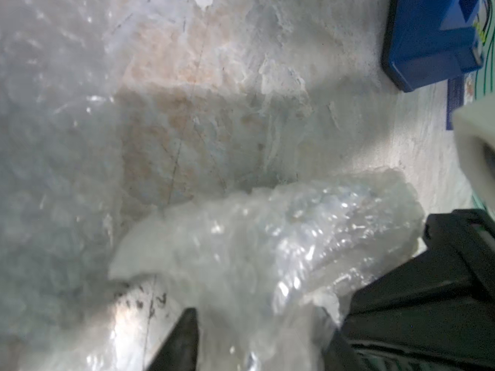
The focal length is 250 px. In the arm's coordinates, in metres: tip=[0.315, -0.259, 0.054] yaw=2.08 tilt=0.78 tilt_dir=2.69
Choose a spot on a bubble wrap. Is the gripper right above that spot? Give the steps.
Bubble wrap: at (11, 159)
Going straight down, the gripper lands at: (199, 272)
Error right in the picture ≈ -0.069 m
Error up in the picture ≈ 0.056 m
Picture right, in the arm's axes = (cos(yaw), sin(yaw)) = (cos(2.08), sin(2.08)) = (-0.487, 0.873)
Picture up, in the arm's axes = (-sin(yaw), cos(yaw)) = (-0.873, -0.487)
Move = error right * picture right + error up * picture up = -0.069 * (-0.487, 0.873) + 0.056 * (-0.873, -0.487) = (-0.015, -0.088) m
New position = tip + move = (0.315, -0.259) + (-0.015, -0.088) = (0.300, -0.347) m
Length of the move = sqrt((-0.015)^2 + (-0.088)^2) = 0.089 m
Lined up (within 0.02 m)? 0.089 >= 0.02, so no
